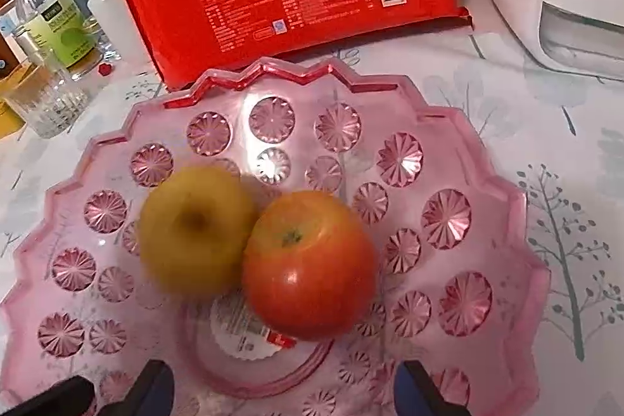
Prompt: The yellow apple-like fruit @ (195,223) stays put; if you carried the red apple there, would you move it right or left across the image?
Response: Left

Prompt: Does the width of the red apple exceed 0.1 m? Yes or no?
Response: No

